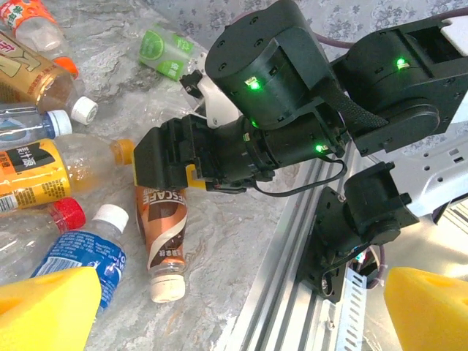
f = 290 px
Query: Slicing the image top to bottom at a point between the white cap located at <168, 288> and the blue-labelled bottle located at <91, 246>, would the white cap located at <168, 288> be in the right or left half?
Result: right
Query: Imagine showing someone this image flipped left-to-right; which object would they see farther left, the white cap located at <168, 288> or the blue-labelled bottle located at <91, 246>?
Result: the white cap
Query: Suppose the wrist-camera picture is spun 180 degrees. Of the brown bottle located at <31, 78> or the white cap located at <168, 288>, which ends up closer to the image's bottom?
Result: the brown bottle
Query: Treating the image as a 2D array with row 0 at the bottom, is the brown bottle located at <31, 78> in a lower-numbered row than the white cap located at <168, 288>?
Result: no
